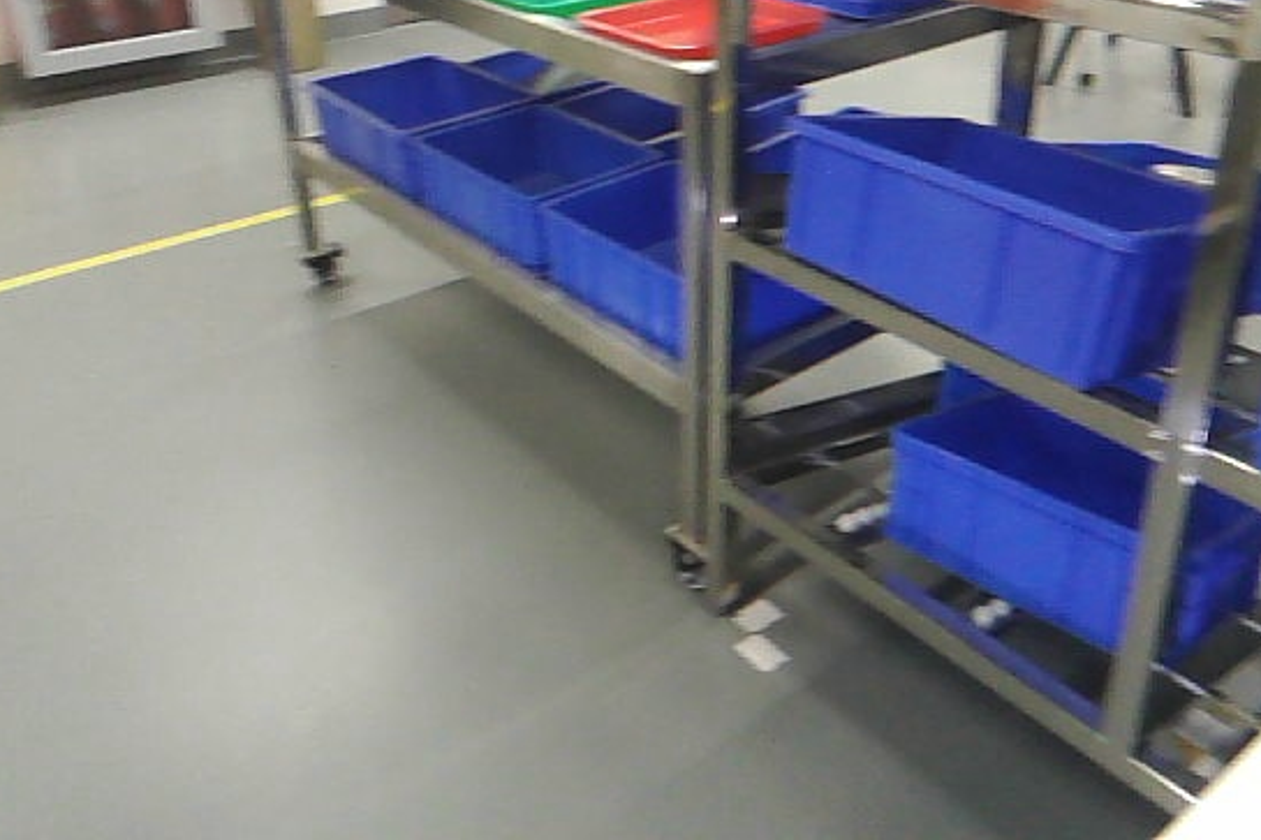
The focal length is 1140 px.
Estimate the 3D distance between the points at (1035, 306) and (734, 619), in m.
0.897
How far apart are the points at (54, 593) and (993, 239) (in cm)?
162.0
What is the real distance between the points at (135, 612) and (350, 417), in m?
0.591
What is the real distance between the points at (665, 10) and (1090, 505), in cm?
101.5
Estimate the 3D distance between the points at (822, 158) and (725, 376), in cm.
54.5
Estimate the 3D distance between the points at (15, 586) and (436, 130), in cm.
109.2
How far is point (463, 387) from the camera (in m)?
2.371
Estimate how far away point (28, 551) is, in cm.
196.2
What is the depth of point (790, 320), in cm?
192.0
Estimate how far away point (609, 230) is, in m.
2.121
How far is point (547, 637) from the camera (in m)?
1.803
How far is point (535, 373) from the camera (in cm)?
244.4
